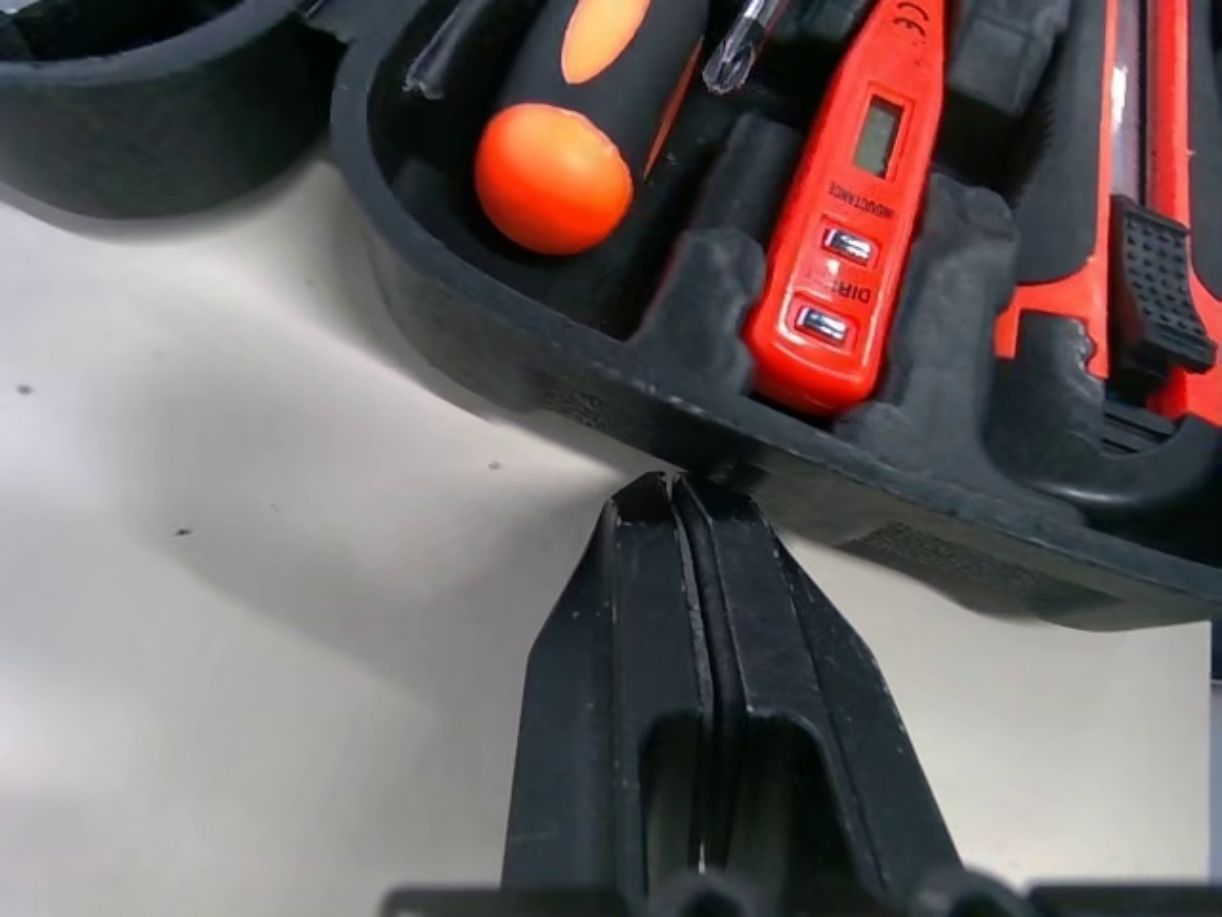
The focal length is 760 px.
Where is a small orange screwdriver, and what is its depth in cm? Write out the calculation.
Pixel: (860, 213)
Edges: (791, 185), (918, 218)
Size in the image = √((918 - 791)² + (218 - 185)²) = 131 px
Actual size ≈ 1.7 cm
Distance from the camera = focal length × actual size / size in the image = 760 × 1.7 / 131 = 9.9 cm
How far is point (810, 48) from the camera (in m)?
0.120
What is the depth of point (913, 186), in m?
0.101
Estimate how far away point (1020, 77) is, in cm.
12.0
